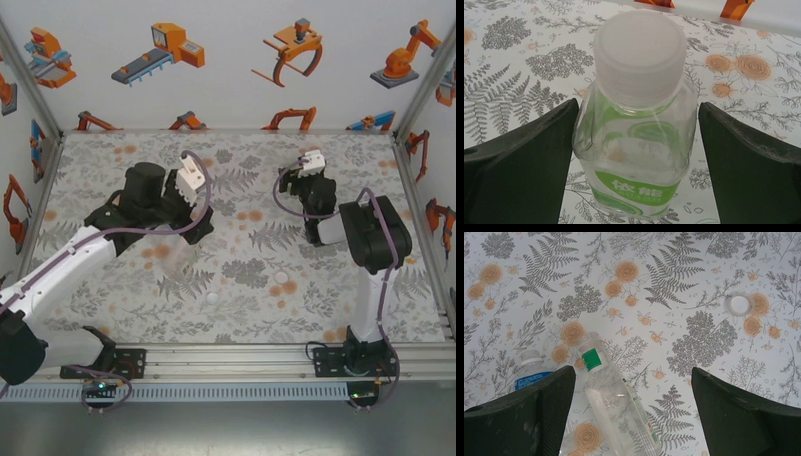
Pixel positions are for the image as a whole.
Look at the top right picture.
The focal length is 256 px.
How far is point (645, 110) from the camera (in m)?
0.10
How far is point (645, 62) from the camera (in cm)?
8.4
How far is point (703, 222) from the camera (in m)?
0.19
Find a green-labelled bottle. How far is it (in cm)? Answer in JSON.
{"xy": [634, 160], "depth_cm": 11.2}
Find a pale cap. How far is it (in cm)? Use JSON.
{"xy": [638, 53], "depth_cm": 8.6}
